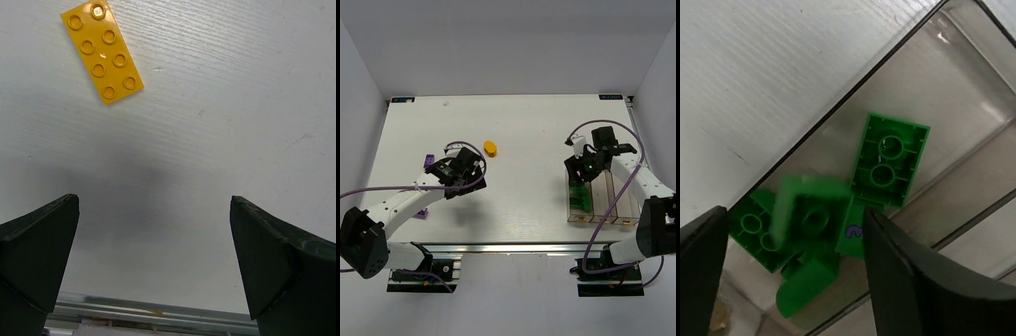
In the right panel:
how much distance between gripper fingers and the blurred green brick @ (808, 215)
(Unit: cm) No need to be exact. Spell it out.
five centimetres
